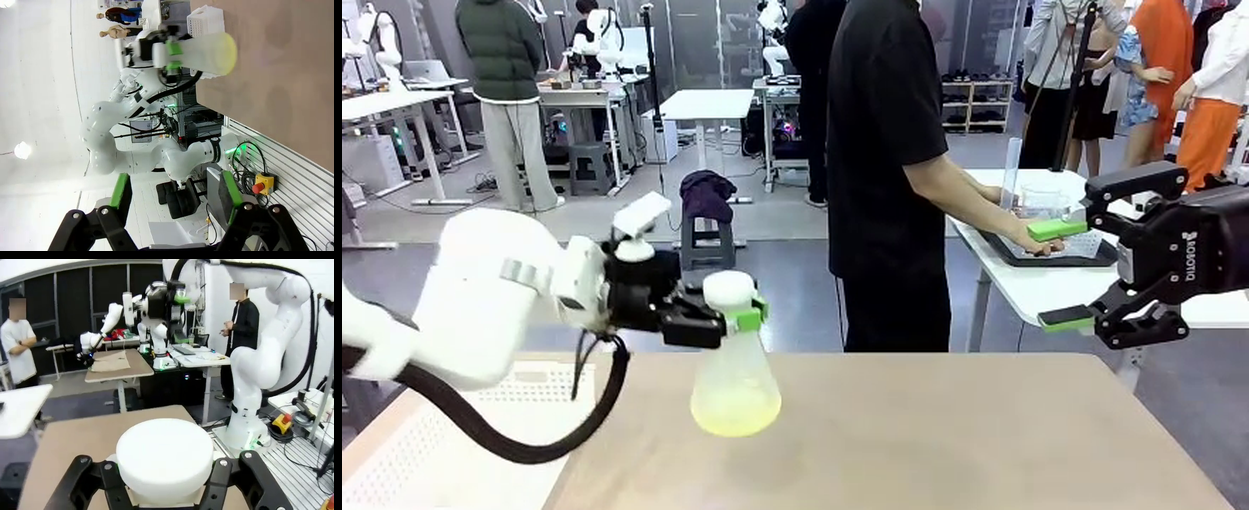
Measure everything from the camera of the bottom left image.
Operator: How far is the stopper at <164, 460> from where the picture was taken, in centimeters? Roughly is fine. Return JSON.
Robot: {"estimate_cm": 9}
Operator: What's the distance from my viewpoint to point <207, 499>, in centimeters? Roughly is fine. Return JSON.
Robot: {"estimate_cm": 8}
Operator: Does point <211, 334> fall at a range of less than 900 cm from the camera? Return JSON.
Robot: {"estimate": true}
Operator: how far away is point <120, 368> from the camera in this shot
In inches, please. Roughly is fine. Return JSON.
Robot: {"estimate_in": 68}
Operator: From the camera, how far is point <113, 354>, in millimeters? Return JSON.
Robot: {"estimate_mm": 2214}
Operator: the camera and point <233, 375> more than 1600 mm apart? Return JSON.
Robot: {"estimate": false}
